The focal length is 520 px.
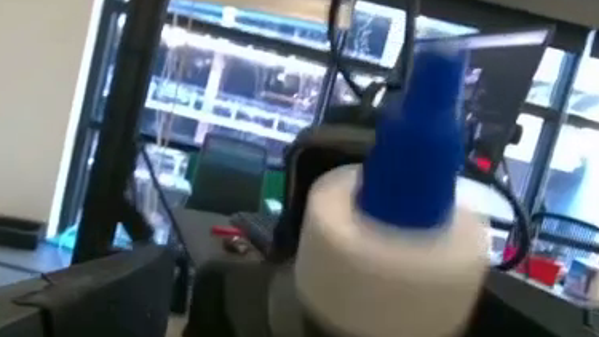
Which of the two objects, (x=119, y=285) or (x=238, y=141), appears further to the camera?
(x=238, y=141)

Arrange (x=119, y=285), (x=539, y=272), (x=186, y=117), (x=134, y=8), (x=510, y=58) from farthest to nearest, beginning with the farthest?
(x=186, y=117) → (x=539, y=272) → (x=510, y=58) → (x=134, y=8) → (x=119, y=285)

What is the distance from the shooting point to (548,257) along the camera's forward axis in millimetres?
2577

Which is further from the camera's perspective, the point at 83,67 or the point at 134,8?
the point at 83,67

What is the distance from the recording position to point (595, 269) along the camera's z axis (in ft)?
7.461

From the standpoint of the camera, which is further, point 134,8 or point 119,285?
point 134,8

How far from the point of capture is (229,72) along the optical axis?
3.800 m

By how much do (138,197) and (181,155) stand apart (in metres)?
3.122

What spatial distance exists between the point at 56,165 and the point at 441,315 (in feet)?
12.483

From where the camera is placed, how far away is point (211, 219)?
134.6 centimetres

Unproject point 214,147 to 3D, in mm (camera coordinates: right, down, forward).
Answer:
(-564, -136, 3410)

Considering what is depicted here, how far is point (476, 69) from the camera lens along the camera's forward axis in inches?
48.20

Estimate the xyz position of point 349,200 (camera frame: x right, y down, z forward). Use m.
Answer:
(0.008, 0.005, 0.083)

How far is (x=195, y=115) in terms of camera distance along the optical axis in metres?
3.803

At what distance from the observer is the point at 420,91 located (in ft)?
0.248

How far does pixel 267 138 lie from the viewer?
12.653ft

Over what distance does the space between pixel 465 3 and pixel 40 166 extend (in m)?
3.186

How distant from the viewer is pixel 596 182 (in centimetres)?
386.8

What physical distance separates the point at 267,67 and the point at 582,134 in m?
2.304

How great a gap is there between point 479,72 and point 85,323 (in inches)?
49.19

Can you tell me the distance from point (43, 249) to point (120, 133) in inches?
128.11

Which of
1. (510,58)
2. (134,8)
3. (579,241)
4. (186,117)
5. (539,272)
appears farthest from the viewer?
(186,117)

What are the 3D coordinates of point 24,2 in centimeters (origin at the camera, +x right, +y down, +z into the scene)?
(-184.2, -111.5, 334.5)
